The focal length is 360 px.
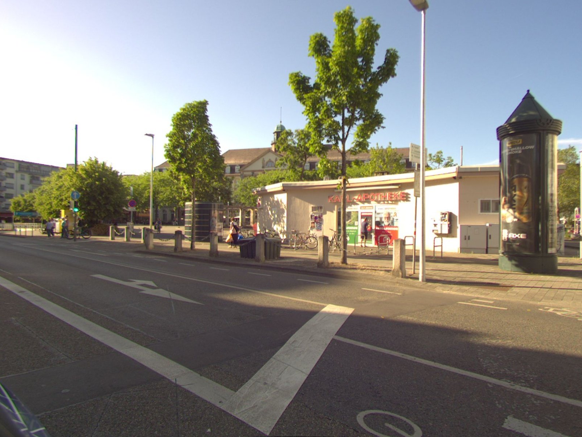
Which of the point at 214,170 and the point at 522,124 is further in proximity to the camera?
the point at 214,170

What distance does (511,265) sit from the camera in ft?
35.4

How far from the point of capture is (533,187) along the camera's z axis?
10434 mm

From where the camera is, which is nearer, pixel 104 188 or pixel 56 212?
pixel 104 188

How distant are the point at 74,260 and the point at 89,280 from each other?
4750 millimetres

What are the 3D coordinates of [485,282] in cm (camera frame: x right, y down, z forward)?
(473, 151, 877)

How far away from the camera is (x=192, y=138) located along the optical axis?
17.2m

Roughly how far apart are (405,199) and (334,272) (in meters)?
11.0

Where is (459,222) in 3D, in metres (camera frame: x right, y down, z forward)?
(8.04, 0.18, 17.22)

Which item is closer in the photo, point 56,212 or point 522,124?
point 522,124

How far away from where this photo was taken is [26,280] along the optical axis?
841 cm

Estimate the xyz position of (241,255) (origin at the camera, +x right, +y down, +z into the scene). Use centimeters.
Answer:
(-203, 149, 1488)

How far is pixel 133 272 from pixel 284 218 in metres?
15.7

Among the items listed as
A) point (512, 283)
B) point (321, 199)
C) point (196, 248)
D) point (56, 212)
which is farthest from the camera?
point (56, 212)

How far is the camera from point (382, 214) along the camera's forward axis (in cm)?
2105

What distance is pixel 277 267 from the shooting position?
12.0 m

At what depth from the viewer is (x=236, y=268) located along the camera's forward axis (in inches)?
463

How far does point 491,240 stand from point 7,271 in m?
18.0

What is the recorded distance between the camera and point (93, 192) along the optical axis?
34930 millimetres

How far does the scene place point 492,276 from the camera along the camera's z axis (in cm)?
955

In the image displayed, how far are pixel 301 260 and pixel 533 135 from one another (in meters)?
8.05

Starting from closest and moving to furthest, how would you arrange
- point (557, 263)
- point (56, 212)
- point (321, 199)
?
point (557, 263), point (321, 199), point (56, 212)

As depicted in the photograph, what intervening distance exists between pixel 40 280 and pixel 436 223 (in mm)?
16281
